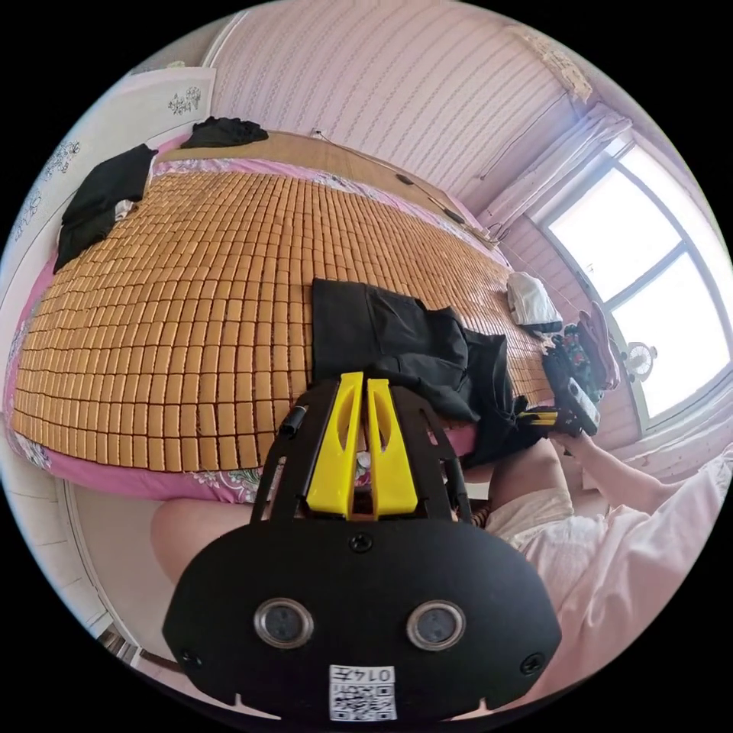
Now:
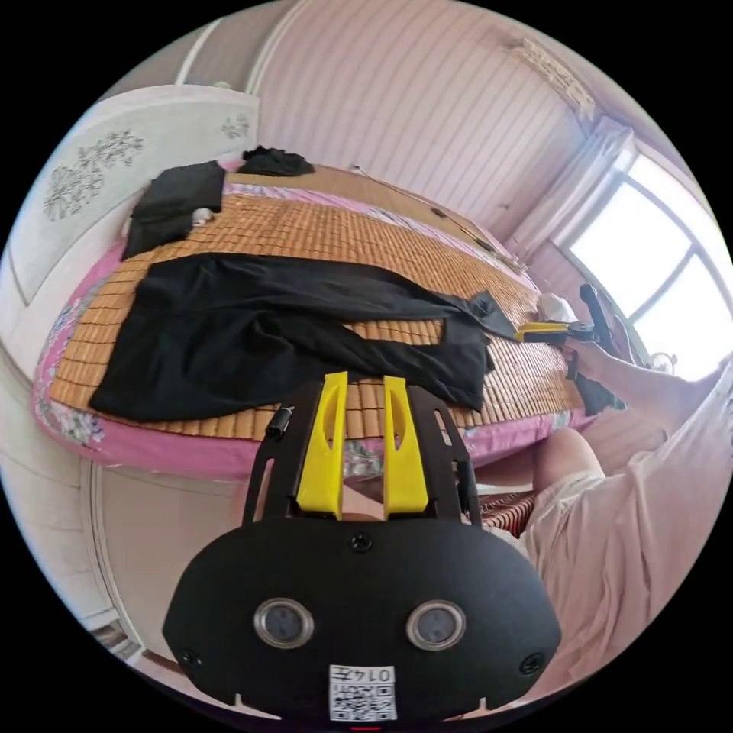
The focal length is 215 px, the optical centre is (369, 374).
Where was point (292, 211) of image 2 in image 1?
[222, 184]
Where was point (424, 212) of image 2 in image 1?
[388, 179]
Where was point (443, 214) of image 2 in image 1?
[409, 182]
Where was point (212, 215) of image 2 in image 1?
[134, 205]
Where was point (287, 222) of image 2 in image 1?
[211, 199]
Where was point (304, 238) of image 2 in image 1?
[223, 216]
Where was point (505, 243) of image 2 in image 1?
[477, 215]
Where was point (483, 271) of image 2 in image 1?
[448, 244]
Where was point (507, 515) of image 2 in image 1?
hidden
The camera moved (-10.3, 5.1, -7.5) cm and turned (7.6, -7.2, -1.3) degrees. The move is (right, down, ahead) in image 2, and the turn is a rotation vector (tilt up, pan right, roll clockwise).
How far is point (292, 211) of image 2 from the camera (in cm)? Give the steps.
Match in image 1: (222, 184)
Lens distortion: too large to triangulate
Depth by eye ≈ 59.2 cm
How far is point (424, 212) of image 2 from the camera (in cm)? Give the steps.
Match in image 1: (388, 179)
Lens distortion: too large to triangulate
Depth by eye ≈ 112.6 cm
